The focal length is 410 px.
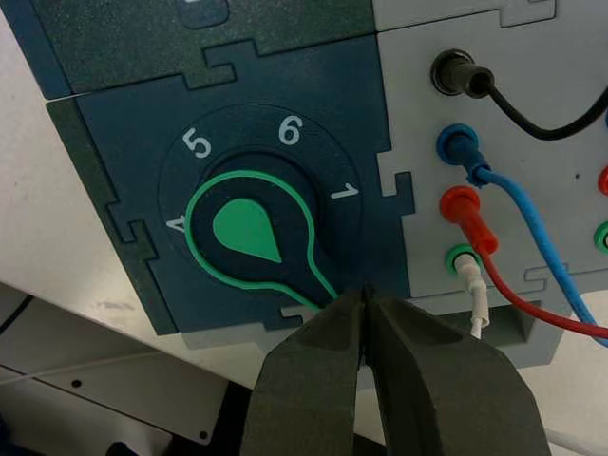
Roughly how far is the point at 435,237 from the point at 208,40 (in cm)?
10.1

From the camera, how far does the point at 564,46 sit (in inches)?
4.57

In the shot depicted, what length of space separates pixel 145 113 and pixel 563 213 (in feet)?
0.490

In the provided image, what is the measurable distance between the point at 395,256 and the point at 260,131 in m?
0.068

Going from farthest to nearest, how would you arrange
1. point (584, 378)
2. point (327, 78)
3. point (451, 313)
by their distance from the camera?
point (584, 378) → point (451, 313) → point (327, 78)

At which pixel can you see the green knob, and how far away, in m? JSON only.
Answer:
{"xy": [246, 231], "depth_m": 0.128}

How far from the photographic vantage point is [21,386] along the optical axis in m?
0.423

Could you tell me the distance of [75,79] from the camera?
0.439 ft

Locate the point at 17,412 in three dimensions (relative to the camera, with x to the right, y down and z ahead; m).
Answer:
(-0.285, 0.185, 0.428)

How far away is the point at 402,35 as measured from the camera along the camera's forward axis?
0.392ft

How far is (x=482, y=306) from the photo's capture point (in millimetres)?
122

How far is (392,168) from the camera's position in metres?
0.137

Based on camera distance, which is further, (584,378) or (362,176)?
(584,378)

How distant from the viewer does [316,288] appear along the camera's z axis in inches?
5.64

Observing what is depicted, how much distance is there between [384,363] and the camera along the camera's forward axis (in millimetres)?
106

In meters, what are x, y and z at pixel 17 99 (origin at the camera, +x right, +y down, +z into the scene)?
(-0.152, -0.069, 0.227)

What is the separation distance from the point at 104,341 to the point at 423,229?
1.358ft
